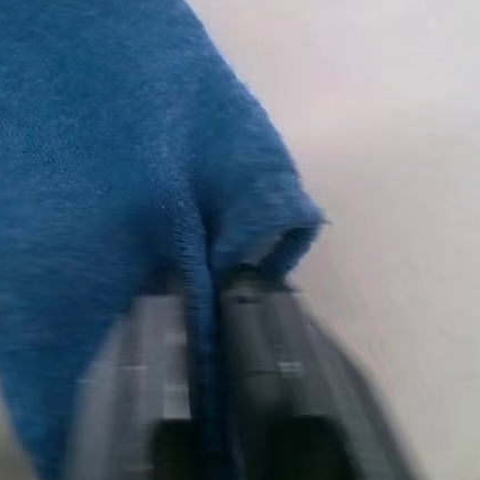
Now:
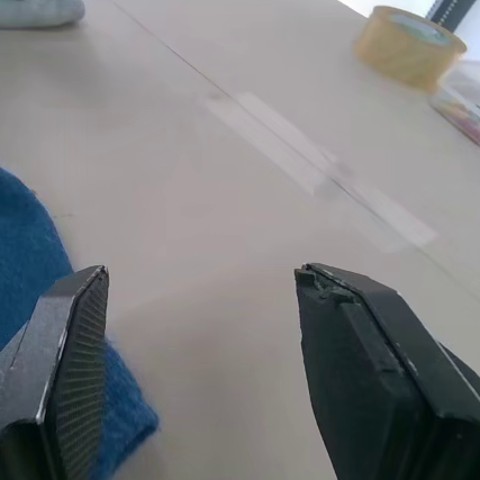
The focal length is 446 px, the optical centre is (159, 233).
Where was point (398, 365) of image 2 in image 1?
on the gripper
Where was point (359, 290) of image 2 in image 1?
on the gripper
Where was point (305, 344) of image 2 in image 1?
on the gripper
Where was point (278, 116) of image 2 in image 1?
out of view
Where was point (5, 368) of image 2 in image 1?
on the gripper
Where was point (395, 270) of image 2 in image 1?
out of view
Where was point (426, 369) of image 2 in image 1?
on the gripper
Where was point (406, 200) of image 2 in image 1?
out of view
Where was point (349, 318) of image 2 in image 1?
on the gripper
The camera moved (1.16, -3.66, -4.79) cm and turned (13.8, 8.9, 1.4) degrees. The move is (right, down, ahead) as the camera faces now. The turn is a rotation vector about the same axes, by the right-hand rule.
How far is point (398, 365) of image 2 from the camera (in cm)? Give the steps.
Same point in image 1: it moves with the camera, so can't triangulate
Depth by eye ≈ 6.3 cm
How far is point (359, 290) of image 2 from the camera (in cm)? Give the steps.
Same point in image 1: it moves with the camera, so can't triangulate
Depth by eye ≈ 7.7 cm
